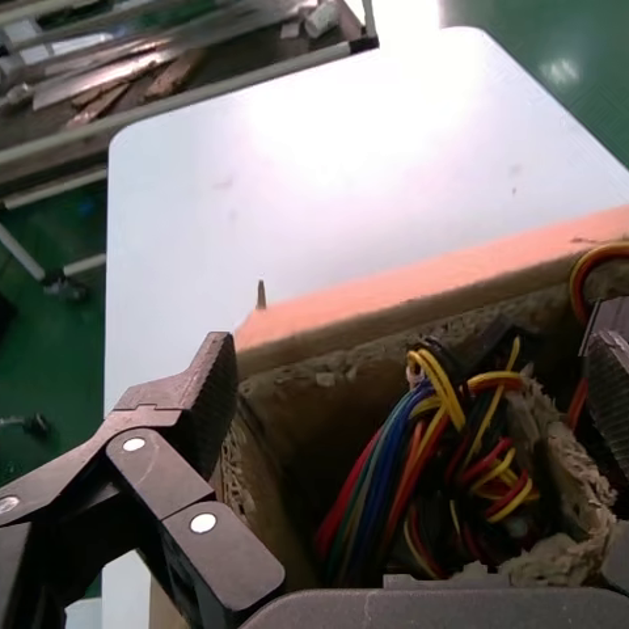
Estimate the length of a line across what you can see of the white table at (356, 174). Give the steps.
Real size ≈ 58.4 cm
Edge pixels: (107, 271), (553, 98)
Apparent size = sqrt((553 - 107)^2 + (271 - 98)^2) = 478 px
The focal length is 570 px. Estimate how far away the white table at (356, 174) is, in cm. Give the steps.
Depth = focal length * real size / apparent size = 570 * 58.4 / 478 = 69.6 cm
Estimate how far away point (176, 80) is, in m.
1.522
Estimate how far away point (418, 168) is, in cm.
67.6
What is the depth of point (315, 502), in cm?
23.2
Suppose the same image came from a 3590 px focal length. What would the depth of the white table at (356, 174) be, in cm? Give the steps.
Depth = focal length * real size / apparent size = 3590 * 58.4 / 478 = 438.6 cm
